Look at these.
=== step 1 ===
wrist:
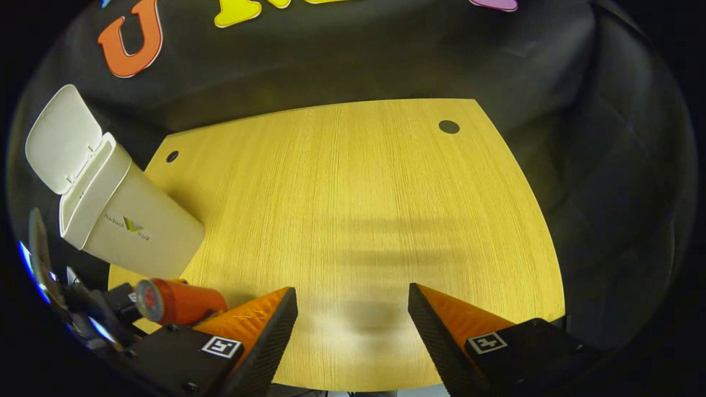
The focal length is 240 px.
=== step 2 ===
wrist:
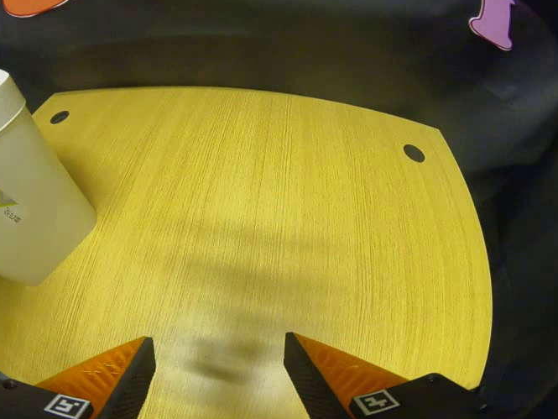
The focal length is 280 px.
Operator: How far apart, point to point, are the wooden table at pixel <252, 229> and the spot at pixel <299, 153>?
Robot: The distance is about 197 millimeters.
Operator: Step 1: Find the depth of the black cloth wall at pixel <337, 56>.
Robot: It's roughly 447 millimeters from the lens.
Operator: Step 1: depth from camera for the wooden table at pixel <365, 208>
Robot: Somewhere near 424 millimeters.
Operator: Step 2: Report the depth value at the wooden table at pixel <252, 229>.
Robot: 380 millimeters.
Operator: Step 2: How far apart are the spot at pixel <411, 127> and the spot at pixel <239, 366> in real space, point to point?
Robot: roughly 690 millimeters
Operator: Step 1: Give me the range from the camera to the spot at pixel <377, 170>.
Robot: Somewhere near 472 millimeters.
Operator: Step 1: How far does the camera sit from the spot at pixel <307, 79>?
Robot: Looks like 504 millimeters.
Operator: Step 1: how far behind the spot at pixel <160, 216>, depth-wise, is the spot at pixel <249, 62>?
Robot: 132 millimeters more distance.
